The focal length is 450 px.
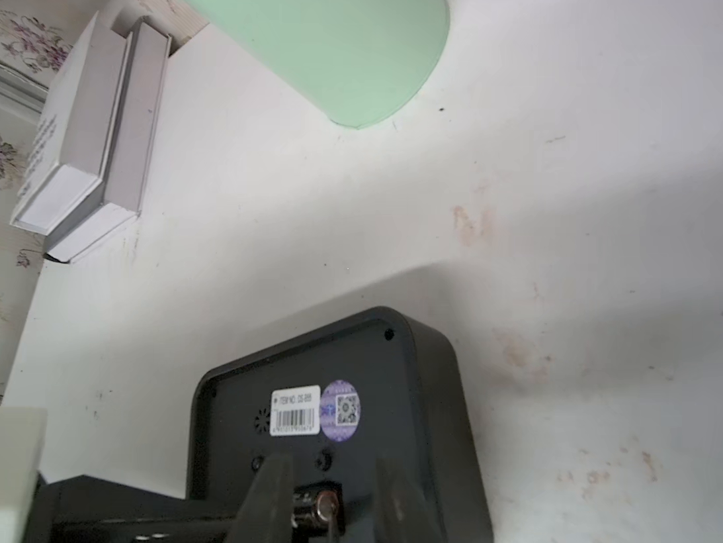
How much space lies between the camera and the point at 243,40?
0.740ft

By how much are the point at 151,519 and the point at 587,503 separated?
163mm

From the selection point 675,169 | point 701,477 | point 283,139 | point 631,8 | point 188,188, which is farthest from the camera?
point 188,188

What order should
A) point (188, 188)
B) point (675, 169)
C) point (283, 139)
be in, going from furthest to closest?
point (188, 188) > point (283, 139) > point (675, 169)

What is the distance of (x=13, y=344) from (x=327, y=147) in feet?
2.017

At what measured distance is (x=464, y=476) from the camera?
0.180 metres

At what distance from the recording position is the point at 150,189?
46.9cm

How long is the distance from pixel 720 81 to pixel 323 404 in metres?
0.200

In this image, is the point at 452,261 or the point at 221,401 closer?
the point at 452,261

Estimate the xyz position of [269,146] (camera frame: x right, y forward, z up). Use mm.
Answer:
(-75, 349, 96)

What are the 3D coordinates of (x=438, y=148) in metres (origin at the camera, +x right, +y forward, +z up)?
(0.042, 0.248, 0.065)

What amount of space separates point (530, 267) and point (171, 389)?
276 mm

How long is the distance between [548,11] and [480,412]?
18.8 centimetres

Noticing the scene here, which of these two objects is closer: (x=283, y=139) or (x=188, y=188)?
(x=283, y=139)

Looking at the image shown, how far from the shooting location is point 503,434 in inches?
7.60

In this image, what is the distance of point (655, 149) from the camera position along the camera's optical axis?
18.4cm

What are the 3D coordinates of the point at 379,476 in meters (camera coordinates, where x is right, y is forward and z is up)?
(0.003, 0.079, -0.032)

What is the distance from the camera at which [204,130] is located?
0.429 m

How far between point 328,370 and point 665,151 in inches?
6.37

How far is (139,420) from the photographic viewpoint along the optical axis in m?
0.358

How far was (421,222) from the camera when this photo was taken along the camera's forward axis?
242mm

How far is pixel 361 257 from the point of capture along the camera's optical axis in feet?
0.858

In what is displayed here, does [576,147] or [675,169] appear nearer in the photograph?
[675,169]
